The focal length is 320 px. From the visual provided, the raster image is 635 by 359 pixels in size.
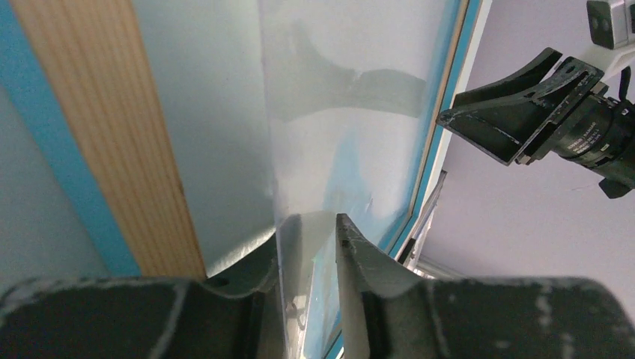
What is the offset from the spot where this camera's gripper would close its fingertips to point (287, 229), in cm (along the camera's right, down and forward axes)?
(-1.4, 0.4, 0.4)

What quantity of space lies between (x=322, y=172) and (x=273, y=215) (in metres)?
0.039

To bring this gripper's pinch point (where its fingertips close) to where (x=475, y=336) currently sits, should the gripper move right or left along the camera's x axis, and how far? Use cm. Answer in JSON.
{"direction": "right", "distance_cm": 1.6}

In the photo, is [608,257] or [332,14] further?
[608,257]

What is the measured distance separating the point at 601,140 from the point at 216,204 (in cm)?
34.9

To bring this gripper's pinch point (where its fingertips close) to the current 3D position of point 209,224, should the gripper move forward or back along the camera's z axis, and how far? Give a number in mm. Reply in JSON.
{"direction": "back", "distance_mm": 43}

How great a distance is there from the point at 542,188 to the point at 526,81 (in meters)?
0.411

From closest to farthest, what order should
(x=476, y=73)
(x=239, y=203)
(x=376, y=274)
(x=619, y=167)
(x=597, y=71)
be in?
(x=376, y=274) < (x=239, y=203) < (x=597, y=71) < (x=619, y=167) < (x=476, y=73)

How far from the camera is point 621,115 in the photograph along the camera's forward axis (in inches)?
11.39

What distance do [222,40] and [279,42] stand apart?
2.4cm

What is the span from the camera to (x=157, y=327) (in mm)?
33

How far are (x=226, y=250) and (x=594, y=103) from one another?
1.050ft

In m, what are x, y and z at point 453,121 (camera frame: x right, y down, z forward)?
(0.131, -0.057, 0.315)

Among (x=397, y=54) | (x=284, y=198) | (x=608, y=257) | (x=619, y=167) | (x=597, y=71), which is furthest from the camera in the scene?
(x=608, y=257)

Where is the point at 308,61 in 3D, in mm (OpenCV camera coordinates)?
(-4, -45, 122)

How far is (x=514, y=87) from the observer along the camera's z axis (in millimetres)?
324

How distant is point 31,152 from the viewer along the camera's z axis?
5.7 centimetres

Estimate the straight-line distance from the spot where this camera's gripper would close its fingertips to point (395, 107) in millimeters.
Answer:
125

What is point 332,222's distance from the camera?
20.5cm

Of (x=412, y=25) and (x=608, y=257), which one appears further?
(x=608, y=257)

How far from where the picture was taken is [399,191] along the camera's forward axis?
348 millimetres

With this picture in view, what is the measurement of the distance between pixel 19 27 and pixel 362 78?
14.2cm

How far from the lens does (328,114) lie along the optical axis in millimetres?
150

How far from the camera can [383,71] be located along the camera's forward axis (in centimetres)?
19.1

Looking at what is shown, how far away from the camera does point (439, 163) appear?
0.539 m

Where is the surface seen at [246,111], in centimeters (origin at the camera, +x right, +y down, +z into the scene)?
(-2.4, -2.2, 10.4)

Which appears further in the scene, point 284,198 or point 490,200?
point 490,200
